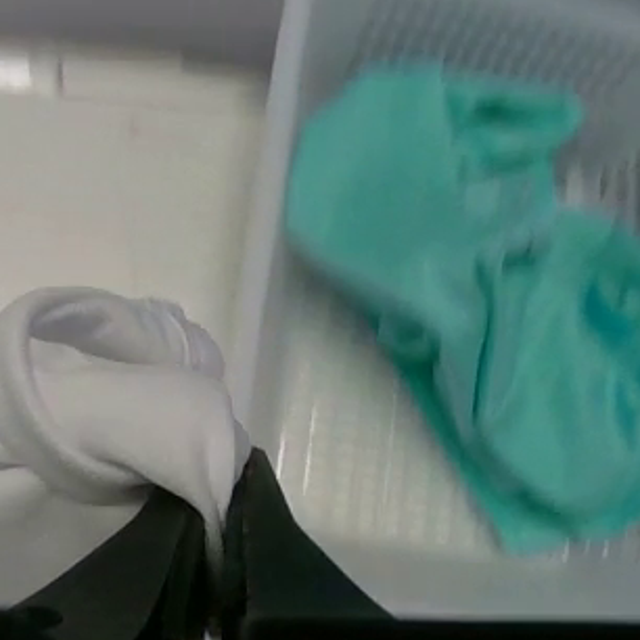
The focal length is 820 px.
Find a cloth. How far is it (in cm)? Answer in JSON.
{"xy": [578, 387], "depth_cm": 40.8}
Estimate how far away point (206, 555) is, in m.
0.098
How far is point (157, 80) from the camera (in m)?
0.500
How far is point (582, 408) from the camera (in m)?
0.409
